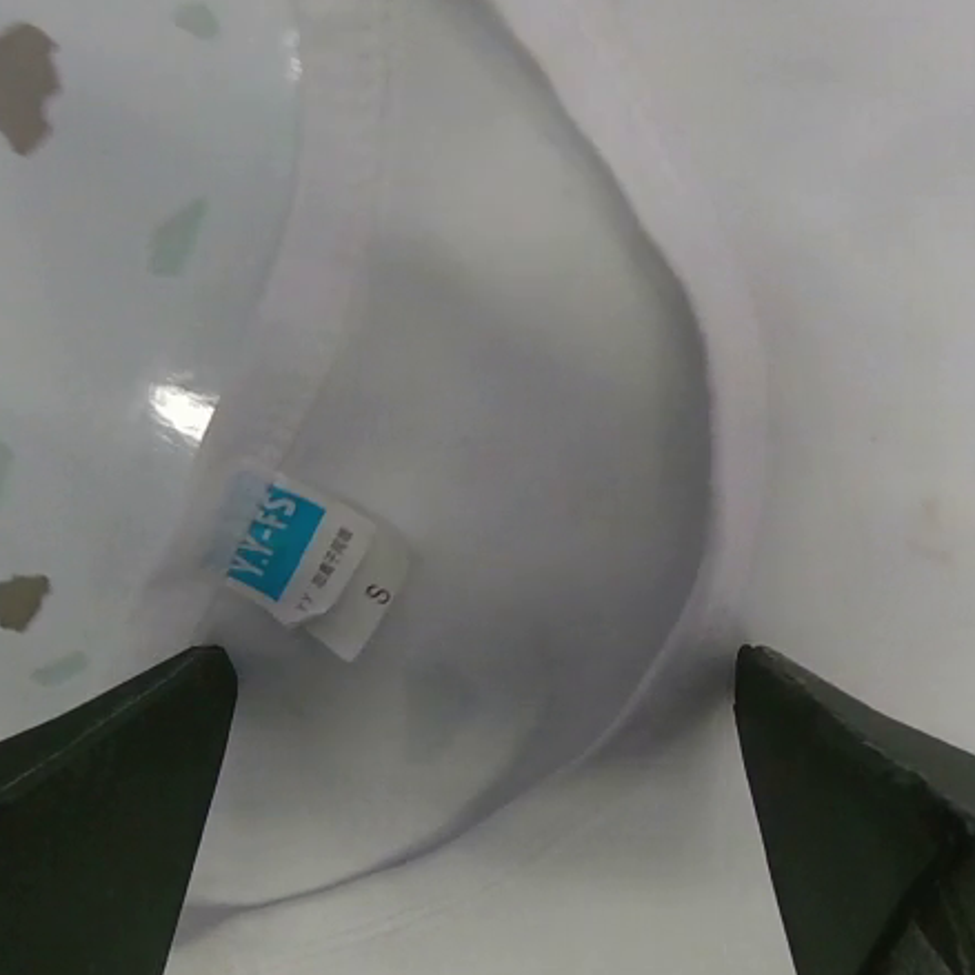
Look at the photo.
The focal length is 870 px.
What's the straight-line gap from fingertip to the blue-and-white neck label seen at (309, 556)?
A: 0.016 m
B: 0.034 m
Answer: B: 0.034 m
